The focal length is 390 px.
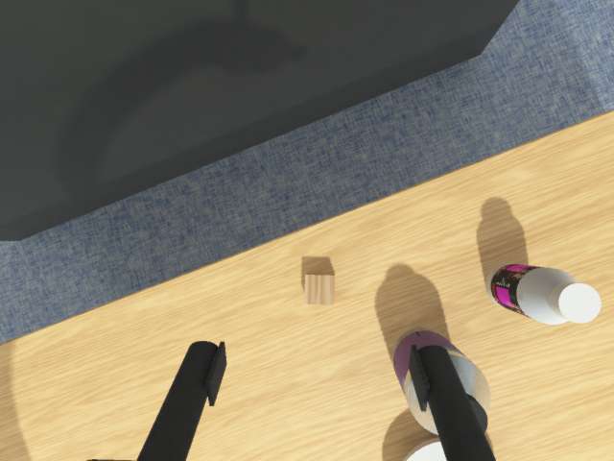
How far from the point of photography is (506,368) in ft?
1.367

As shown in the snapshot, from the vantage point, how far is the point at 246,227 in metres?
1.142

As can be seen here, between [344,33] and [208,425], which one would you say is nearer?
[208,425]

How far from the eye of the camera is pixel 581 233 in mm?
414

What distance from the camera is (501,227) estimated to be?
422 millimetres

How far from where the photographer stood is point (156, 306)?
45.5 cm

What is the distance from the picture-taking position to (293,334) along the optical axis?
0.439 meters

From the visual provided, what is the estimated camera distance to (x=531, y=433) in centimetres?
41.2

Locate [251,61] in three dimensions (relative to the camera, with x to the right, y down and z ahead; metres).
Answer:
(-0.099, -0.302, 0.698)

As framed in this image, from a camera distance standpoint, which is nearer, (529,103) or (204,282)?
(204,282)

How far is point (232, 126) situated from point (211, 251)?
38.7 centimetres

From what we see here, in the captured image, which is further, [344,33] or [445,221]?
[344,33]

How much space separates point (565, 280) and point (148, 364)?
1.419 ft

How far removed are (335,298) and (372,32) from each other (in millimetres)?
566

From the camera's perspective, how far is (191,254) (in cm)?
115.4

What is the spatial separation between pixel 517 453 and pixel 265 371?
0.927 feet

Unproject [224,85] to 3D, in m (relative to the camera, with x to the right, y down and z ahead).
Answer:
(-0.157, -0.277, 0.746)

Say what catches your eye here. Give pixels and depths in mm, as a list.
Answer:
- bottle (461, 364): 314 mm
- block (319, 288): 407 mm
